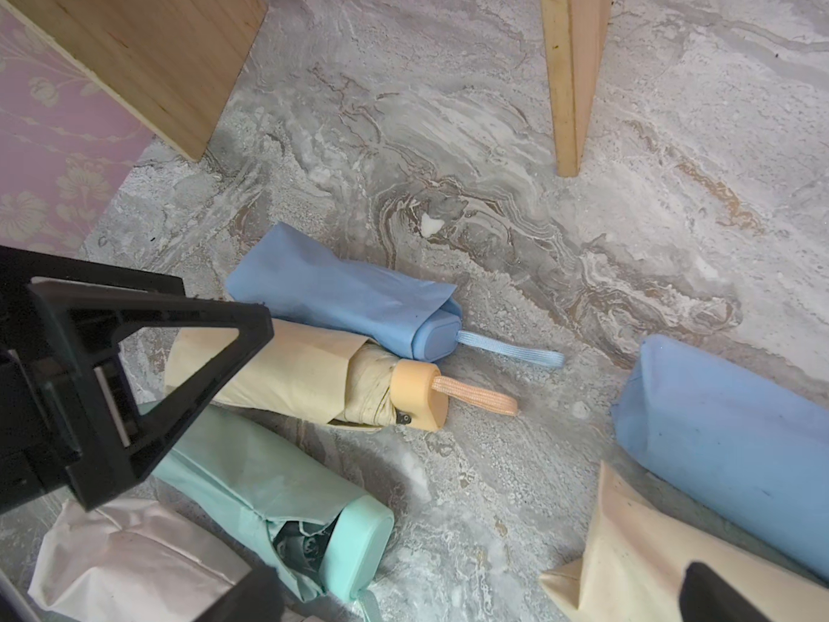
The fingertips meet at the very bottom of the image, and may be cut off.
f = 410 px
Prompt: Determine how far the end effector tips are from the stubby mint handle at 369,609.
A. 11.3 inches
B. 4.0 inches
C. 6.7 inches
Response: C. 6.7 inches

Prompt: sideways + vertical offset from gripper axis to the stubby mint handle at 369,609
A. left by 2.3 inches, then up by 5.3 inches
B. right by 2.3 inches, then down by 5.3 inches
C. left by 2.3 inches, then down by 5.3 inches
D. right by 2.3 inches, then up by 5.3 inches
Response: C. left by 2.3 inches, then down by 5.3 inches

